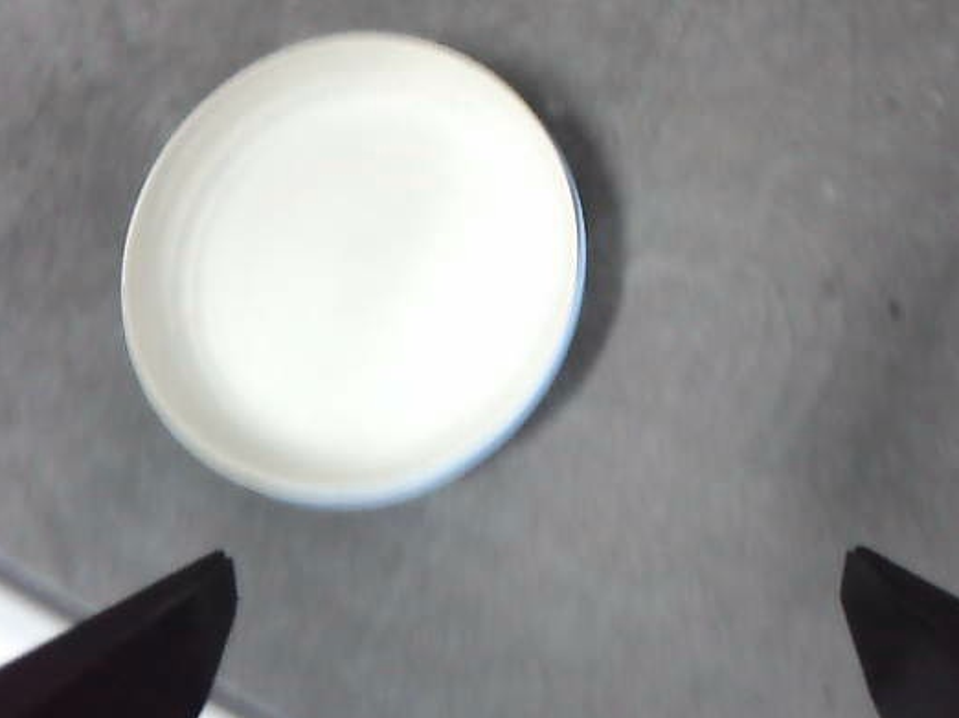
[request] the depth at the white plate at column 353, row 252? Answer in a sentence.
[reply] The scene depth at the white plate is 375 millimetres.
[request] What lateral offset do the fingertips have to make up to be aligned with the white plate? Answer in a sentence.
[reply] The sideways correction needed to align the end effector with the white plate is 84 millimetres to the left.
